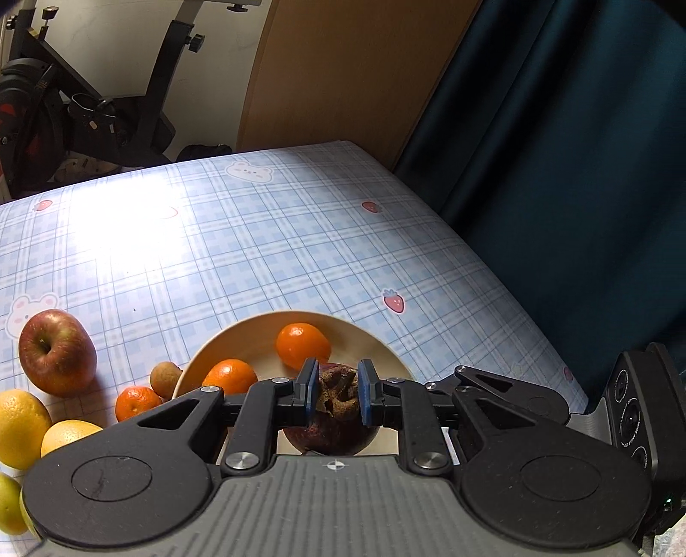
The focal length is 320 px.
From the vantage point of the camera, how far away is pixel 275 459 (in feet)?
0.20

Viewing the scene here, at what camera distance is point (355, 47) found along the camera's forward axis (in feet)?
1.32

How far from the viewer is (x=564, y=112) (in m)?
0.32

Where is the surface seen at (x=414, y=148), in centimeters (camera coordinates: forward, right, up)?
(55.6, 14.6, 26.5)

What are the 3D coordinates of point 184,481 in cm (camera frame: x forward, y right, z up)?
(4.8, -3.0, -3.8)

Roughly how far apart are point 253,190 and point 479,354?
0.33 metres

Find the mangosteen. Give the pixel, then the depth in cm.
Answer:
(332,432), 13.3 cm

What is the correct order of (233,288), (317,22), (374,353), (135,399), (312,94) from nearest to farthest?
(135,399) → (374,353) → (233,288) → (317,22) → (312,94)

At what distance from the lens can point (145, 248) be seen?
0.886 ft

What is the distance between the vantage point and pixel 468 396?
0.09 metres

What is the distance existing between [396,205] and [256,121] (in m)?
0.29

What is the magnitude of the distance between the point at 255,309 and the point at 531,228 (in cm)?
39.5

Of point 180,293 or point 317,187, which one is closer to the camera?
point 180,293

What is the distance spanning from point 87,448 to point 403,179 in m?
0.64

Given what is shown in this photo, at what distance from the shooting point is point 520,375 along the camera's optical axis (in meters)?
0.32

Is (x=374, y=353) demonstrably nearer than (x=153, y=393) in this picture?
No

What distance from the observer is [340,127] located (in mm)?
523

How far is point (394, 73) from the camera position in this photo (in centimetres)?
44.4

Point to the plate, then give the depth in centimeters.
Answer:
(240,333), 22.9 centimeters

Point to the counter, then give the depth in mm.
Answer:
[257,240], 323 mm
